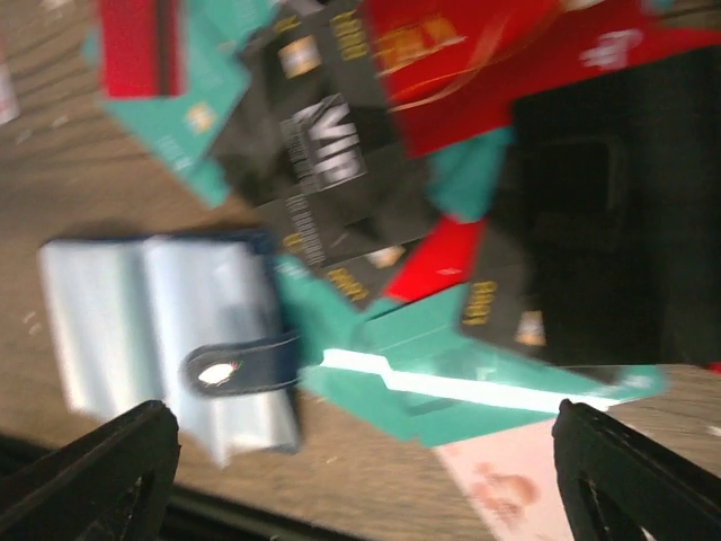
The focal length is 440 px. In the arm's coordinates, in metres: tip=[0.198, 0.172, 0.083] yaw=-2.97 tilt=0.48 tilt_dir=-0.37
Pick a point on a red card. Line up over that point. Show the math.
Red card: pixel (439, 265)
Where the gripper would land: (446, 331)
Offset right in the image ≈ -0.003 m
Offset up in the image ≈ 0.024 m
Image right, in the arm's axes = (cos(yaw), sin(yaw)) = (cos(-2.97), sin(-2.97)) = (-0.985, -0.171)
Image up, in the arm's axes = (-sin(yaw), cos(yaw)) = (0.171, -0.985)
Move = offset right × image right + offset up × image up = -0.003 × (-0.985, -0.171) + 0.024 × (0.171, -0.985) = (0.007, -0.023) m
Goal = tip + move = (0.198, 0.172) + (0.007, -0.023) = (0.205, 0.149) m
Distance to move = √(0.007² + (-0.023)²) = 0.024 m
Already lined up (within 0.02 m)? 0.024 ≥ 0.02, so no
